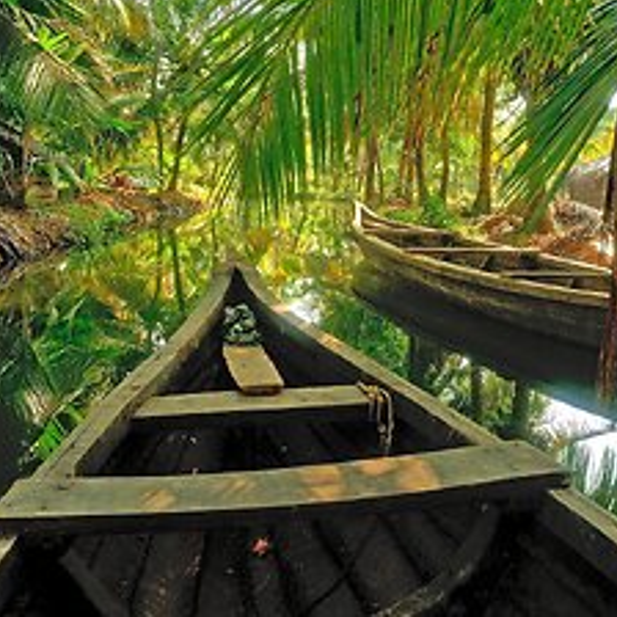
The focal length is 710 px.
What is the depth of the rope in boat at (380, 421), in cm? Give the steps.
Edges: (363, 382), (387, 455)
True span ≈ 30.7 cm
Apparent span = √((387 - 363)² + (455 - 382)²) = 77 px
Depth = focal length × true span / apparent span = 710 × 30.7 / 77 = 283.1 cm
